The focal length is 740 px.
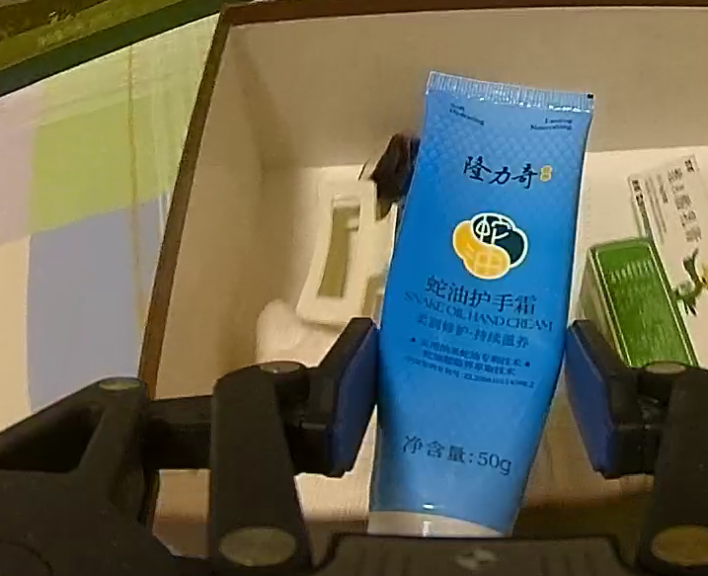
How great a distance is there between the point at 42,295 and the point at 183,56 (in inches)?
8.14

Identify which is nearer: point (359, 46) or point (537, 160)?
point (537, 160)

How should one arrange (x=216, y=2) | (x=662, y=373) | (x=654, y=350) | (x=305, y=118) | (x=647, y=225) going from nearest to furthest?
(x=662, y=373), (x=654, y=350), (x=647, y=225), (x=305, y=118), (x=216, y=2)

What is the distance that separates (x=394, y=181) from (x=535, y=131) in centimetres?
19.7

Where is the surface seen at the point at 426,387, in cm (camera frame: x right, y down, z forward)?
(1.5, 2.1, 15.4)

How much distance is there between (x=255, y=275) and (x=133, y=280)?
0.07 m

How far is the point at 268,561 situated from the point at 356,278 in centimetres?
28.8

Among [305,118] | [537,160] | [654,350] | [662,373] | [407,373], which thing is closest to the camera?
[662,373]

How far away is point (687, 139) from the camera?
0.40m

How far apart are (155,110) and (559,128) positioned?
0.35 metres

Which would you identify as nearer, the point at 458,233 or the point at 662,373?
the point at 662,373

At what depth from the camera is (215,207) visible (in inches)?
12.51

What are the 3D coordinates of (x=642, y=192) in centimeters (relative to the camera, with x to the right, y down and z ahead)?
(14.9, -4.8, 36.0)

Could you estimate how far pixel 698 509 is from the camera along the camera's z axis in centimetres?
6.7

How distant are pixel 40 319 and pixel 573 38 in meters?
0.32

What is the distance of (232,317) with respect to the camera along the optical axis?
1.073ft

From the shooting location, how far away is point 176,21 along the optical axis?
0.52m

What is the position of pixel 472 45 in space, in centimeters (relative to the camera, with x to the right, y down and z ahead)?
(5.8, -12.0, 35.1)

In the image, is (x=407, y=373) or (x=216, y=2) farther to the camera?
(x=216, y=2)

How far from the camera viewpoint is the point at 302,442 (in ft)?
0.37

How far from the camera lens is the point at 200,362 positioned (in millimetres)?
277

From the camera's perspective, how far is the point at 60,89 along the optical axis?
1.610 ft

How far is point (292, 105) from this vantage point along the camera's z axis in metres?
0.39
